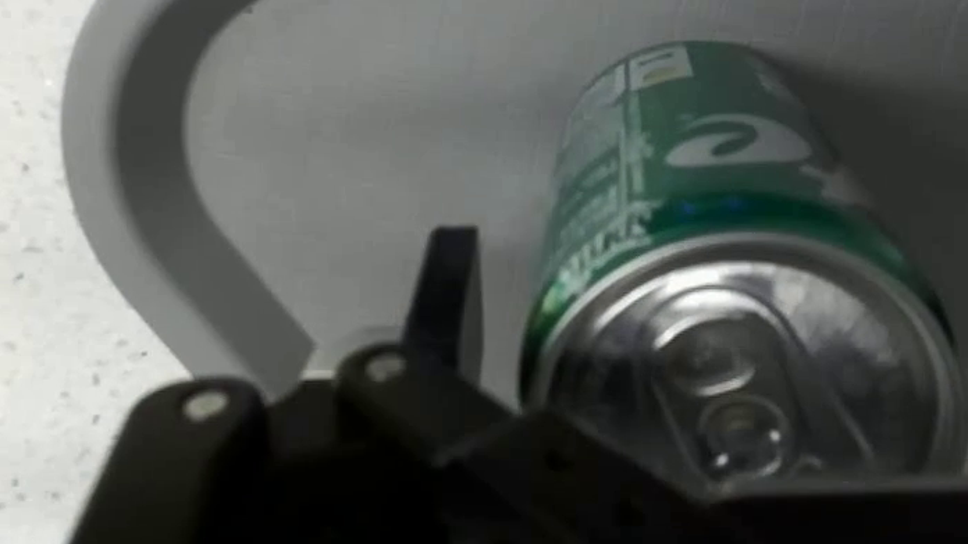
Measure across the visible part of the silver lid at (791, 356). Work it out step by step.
True size ≈ 5.0 cm
Endpoints: (532, 381), (947, 342)
Size in pixels = sqrt((947 - 532)^2 + (381 - 342)^2) = 417 px
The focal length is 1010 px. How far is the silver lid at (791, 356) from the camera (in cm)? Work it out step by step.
Depth = focal length * true size / size in pixels = 1010 * 5.0 / 417 = 12.1 cm
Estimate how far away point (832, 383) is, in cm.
12.3
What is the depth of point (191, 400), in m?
0.108
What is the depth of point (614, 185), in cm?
14.2
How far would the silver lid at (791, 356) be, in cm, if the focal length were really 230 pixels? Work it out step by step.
Depth = focal length * true size / size in pixels = 230 * 5.0 / 417 = 2.8 cm
